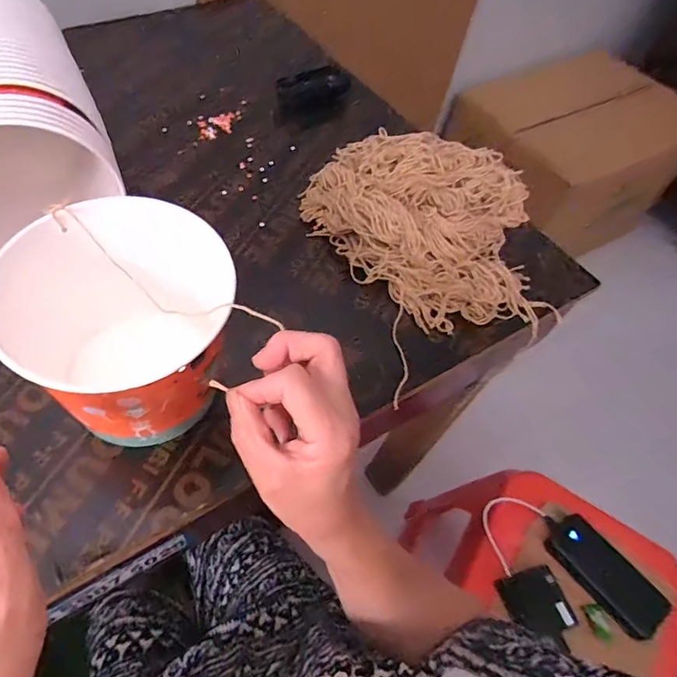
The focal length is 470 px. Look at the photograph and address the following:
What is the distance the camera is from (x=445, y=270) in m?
0.51

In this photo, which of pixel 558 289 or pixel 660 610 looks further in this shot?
pixel 660 610

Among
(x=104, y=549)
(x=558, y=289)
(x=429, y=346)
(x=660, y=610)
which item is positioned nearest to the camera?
(x=104, y=549)

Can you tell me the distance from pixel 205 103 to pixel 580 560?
85.2 centimetres

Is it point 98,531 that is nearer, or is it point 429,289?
point 98,531

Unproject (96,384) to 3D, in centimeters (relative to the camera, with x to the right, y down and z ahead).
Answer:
(-14.6, 2.7, 26.6)

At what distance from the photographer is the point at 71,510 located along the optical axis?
0.34 metres

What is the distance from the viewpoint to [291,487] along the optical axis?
0.27 m

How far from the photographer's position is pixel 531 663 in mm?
279

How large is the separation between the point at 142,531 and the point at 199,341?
0.17 m

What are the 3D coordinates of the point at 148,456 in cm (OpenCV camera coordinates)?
(-15.9, 9.7, 37.2)

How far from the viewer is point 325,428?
0.861 ft

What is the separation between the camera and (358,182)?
54.3cm

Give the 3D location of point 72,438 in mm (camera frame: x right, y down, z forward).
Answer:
(-222, 83, 366)

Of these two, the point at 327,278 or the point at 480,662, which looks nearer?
the point at 480,662

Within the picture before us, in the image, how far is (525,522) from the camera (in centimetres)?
75.2

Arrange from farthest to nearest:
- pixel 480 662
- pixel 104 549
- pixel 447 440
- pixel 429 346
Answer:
pixel 447 440, pixel 429 346, pixel 104 549, pixel 480 662

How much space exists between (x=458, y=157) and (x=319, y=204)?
0.16 meters

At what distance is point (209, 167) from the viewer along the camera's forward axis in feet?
1.93

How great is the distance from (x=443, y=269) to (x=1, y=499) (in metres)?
0.44

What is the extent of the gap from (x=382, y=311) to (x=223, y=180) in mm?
266

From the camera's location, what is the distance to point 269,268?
1.695ft

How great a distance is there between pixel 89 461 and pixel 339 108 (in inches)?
24.10
